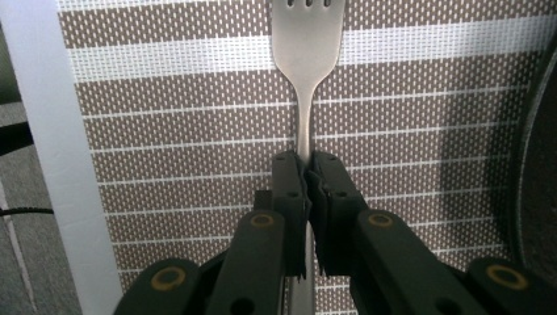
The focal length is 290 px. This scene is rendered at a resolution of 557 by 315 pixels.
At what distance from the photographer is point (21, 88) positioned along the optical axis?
0.327 feet

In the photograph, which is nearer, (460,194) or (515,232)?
(515,232)

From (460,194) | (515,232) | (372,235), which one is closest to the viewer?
(372,235)

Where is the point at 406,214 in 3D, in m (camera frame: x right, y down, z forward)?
(0.052, 0.023, 0.116)

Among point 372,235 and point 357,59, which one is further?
point 357,59

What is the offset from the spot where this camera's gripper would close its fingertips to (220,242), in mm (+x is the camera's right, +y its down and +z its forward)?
(-33, 29, 6)

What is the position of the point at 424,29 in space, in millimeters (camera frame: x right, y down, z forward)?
(50, -44, 97)

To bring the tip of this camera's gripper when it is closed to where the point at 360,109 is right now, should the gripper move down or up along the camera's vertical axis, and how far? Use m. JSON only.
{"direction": "up", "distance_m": 0.024}

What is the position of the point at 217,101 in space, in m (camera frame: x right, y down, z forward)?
(-0.022, -0.020, 0.102)

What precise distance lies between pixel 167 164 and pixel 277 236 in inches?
2.55

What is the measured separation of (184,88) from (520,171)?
0.365 feet

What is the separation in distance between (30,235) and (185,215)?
85.6 centimetres

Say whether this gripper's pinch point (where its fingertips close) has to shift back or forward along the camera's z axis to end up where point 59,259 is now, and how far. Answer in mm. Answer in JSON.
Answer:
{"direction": "forward", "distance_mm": 613}

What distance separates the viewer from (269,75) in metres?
0.10

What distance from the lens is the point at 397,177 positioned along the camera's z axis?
0.11m

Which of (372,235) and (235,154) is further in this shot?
(235,154)

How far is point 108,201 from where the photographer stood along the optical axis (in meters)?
0.11

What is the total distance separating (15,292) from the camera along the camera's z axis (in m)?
0.75

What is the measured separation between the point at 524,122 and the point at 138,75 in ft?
0.41

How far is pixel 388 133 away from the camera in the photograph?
0.11 metres

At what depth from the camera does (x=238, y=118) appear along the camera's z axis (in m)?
0.10

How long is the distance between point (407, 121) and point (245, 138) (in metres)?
0.06

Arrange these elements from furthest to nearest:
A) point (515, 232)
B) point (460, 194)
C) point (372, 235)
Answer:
point (460, 194) > point (515, 232) > point (372, 235)

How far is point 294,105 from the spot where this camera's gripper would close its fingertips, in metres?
0.03

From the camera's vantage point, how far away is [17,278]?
0.74m

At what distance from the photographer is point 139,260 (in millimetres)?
118

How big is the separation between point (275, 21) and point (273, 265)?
0.08m
